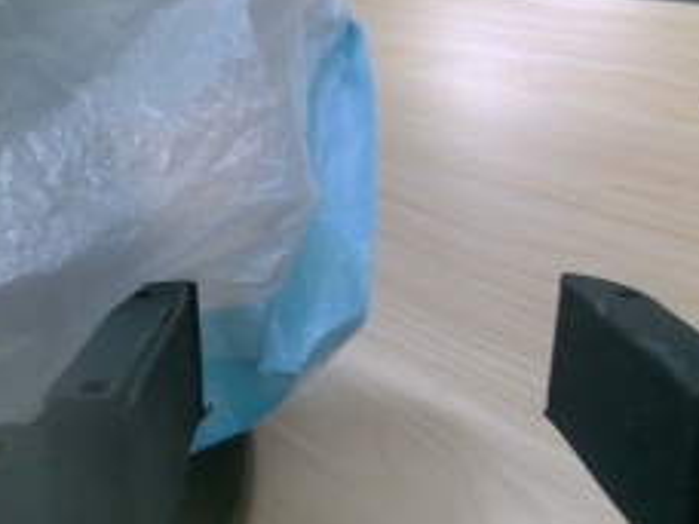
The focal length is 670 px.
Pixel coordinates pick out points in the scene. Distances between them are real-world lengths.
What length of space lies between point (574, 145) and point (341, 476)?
219mm

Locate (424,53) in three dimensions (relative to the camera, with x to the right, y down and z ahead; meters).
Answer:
(0.051, -0.144, 0.466)

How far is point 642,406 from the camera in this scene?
80 mm

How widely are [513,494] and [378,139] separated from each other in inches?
9.22

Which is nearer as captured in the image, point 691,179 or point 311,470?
point 311,470

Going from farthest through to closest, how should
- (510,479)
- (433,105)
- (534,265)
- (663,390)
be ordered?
(433,105)
(534,265)
(510,479)
(663,390)

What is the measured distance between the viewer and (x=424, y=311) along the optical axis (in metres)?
0.32

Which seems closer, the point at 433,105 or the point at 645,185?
the point at 645,185

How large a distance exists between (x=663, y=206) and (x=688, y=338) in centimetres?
26.9

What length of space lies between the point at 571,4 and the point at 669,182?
0.18m

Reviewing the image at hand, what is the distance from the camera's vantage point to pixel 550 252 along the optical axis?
0.32 meters

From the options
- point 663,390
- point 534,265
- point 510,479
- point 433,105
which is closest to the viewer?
point 663,390

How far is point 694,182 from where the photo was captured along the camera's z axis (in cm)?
33.2

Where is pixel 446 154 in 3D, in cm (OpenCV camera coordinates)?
(5.5, -6.1, 38.7)

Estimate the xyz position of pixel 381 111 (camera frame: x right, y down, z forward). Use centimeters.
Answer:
(2.0, -9.6, 43.1)

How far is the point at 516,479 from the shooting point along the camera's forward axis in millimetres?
252

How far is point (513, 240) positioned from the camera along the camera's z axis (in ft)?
1.09

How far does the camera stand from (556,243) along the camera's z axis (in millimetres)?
325

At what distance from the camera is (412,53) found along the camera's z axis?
1.540ft

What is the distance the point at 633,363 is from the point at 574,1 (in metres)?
0.44

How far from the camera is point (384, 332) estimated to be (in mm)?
312

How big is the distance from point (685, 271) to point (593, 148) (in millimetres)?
93
